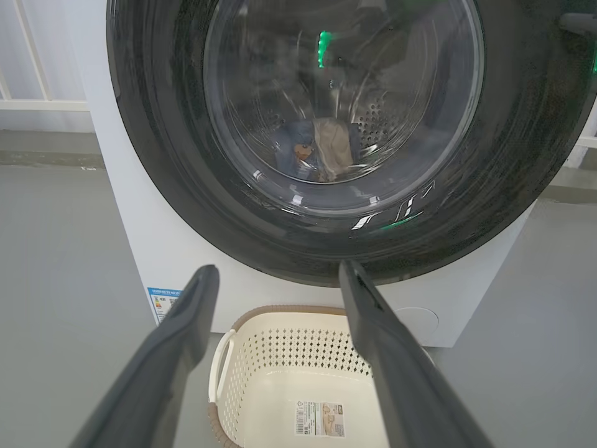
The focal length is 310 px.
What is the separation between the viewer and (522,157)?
31.7 cm

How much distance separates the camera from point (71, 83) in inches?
36.00

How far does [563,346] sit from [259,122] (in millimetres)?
706

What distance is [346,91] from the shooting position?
33.9 centimetres

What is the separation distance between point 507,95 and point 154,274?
514 millimetres

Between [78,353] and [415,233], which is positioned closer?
[415,233]

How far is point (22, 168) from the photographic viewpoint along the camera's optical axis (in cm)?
102.7

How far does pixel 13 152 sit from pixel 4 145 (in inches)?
2.49

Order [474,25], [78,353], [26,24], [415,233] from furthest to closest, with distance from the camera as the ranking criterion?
1. [26,24]
2. [78,353]
3. [415,233]
4. [474,25]

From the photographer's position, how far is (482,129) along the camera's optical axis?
0.32 meters

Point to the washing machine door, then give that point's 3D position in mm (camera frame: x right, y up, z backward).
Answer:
(512, 156), at (224, 70, -317)

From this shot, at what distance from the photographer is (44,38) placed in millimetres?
835

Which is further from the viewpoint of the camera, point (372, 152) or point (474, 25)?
point (372, 152)

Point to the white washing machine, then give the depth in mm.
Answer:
[154,233], 429 mm

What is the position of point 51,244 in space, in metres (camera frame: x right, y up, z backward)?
(-0.617, -0.053, -0.718)

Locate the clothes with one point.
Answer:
(319, 152)

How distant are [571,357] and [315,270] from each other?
553mm

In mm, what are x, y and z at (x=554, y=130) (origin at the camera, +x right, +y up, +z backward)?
(255, 93, -300)

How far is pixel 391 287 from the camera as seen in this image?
478 millimetres

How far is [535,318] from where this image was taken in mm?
647
